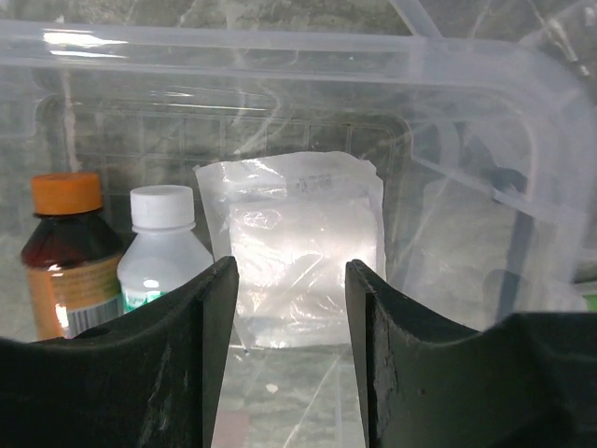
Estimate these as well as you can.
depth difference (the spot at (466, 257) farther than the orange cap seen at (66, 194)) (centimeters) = 3.7
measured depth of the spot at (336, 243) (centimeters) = 19.1
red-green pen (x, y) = No red-green pen in this image
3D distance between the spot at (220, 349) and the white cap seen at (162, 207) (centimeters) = 7.8
